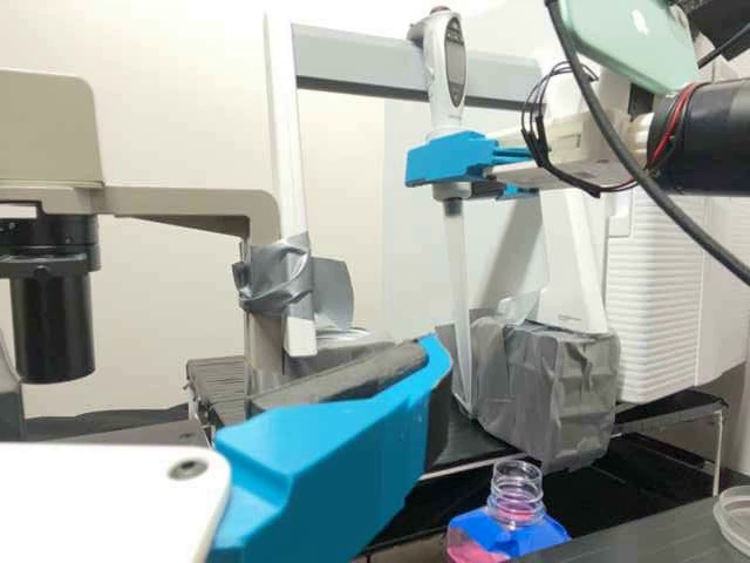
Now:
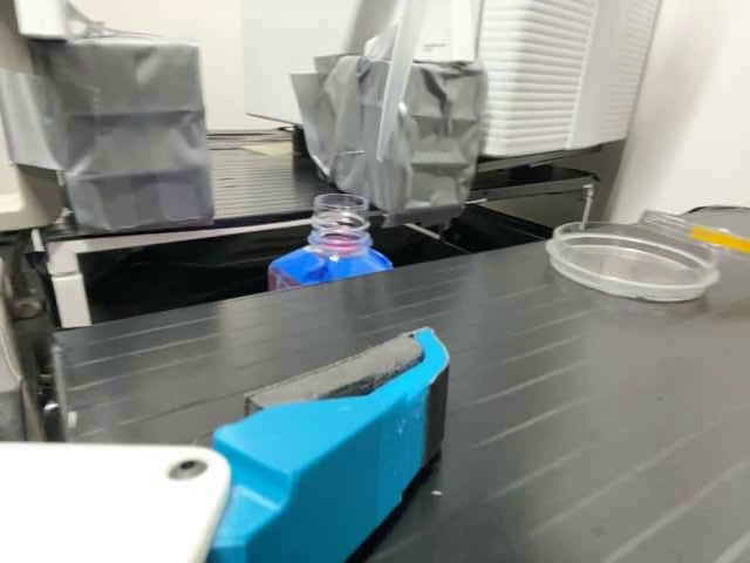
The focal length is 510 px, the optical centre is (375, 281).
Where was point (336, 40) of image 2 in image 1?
[467, 294]
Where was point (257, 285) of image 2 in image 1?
hidden
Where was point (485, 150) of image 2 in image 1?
[622, 396]
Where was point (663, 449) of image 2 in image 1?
out of view
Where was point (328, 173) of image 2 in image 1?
[470, 410]
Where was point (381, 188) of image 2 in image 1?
[531, 436]
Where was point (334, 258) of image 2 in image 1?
[513, 525]
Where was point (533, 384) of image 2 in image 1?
out of view
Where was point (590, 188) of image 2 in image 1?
[719, 413]
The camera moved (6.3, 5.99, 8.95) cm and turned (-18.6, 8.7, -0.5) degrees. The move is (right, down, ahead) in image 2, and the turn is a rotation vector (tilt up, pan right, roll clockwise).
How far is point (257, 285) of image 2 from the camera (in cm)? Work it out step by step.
Match in image 1: hidden, so can't triangulate
Estimated depth ~ 67.7 cm
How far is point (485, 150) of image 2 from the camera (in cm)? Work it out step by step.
Match in image 1: (622, 396)
Lens distortion: small
Without the rotation = (622, 396) rotated by (18.6, -8.7, 0.5) degrees = (528, 228)
Disparity in y = 228 - 150 = 78 px
Pixels from centre = 228 - 281 = -53 px
Depth = (focal length * move down - pixels from centre * move ahead) / disparity = (510 * 5.99 - (-53) * 8.95) / 78 = (3054.9 - (-474.35)) / 78 = 3529.25 / 78 = 45.2 cm
